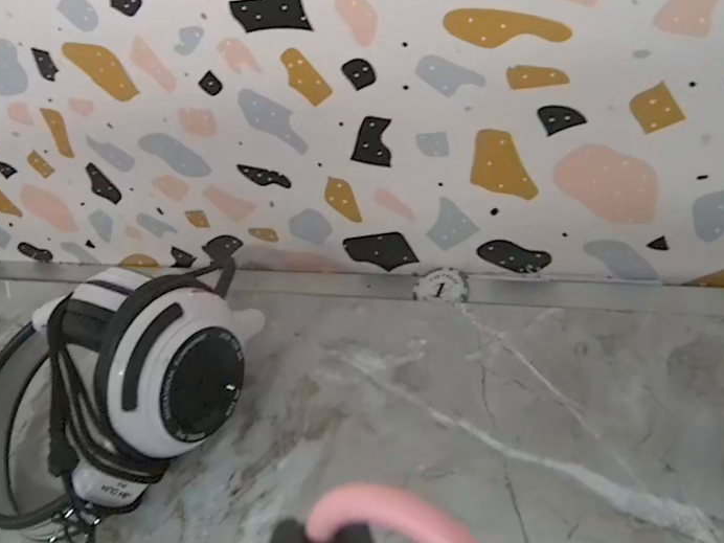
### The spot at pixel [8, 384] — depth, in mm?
531

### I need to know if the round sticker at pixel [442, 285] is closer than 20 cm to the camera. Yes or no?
no

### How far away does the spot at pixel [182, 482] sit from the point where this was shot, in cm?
46.5

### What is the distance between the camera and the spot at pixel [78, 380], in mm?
448

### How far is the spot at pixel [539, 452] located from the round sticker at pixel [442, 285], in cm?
14.6

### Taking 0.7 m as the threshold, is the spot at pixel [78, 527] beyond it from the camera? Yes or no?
no

